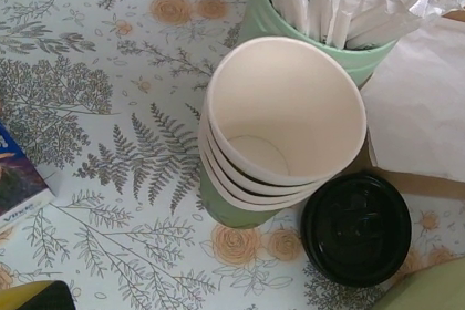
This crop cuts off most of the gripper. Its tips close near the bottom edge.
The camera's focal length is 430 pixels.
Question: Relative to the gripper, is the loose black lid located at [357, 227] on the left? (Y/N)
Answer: N

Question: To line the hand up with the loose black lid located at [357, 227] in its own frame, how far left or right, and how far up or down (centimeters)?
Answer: right: 6.6 cm, down: 15.0 cm

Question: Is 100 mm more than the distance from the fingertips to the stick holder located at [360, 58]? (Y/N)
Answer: N

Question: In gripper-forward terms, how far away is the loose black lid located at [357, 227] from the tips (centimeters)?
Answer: 22.3 cm

